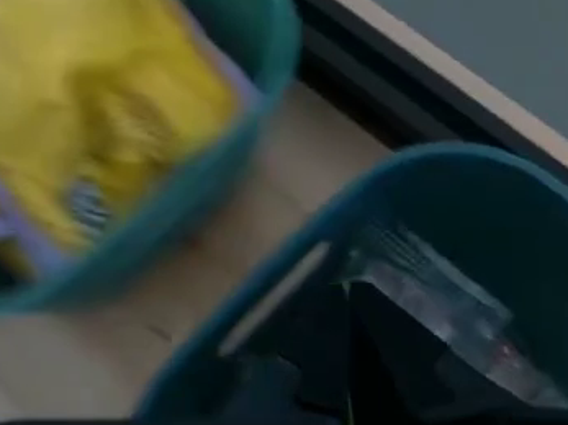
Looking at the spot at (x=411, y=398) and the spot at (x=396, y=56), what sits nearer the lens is the spot at (x=411, y=398).
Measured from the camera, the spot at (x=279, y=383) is 6.5 centimetres away.
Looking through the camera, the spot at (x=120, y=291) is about 15.4 centimetres away.
